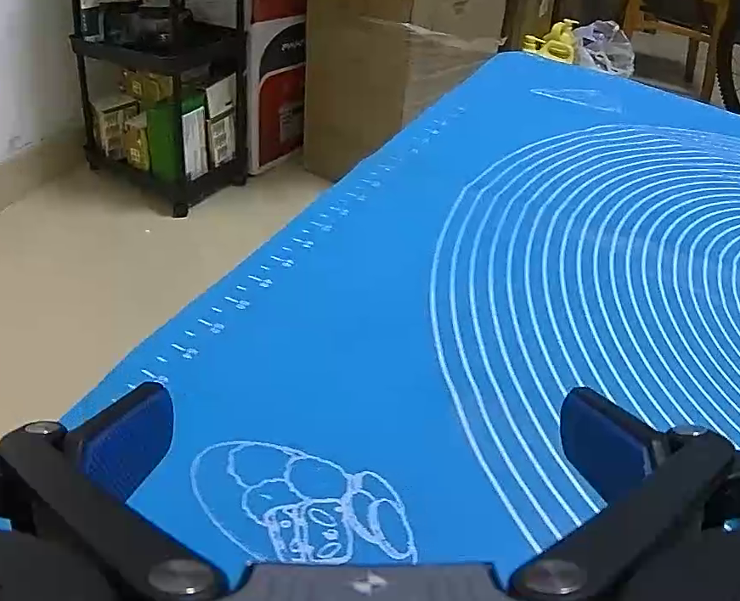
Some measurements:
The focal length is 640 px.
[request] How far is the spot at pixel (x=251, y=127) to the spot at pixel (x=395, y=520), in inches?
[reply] About 43.7in apart.
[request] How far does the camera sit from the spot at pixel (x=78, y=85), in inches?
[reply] Roughly 46.1in.
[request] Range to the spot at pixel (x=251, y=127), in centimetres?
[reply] It's roughly 121.0cm from the lens.
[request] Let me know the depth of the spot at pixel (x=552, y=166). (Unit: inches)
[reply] It's roughly 16.7in from the lens.
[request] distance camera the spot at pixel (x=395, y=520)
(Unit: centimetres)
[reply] About 20.9cm.
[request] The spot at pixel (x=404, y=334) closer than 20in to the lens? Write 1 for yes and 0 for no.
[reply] 1
